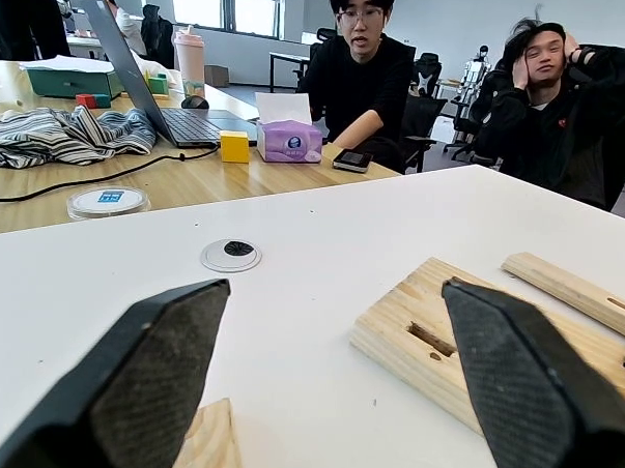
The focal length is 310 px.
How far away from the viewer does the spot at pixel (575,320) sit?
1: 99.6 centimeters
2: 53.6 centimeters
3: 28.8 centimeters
3: 28.8 centimeters
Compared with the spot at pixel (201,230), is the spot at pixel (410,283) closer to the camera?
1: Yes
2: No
1: Yes
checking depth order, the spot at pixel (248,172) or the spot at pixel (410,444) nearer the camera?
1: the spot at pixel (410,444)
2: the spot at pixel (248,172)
1: the spot at pixel (410,444)
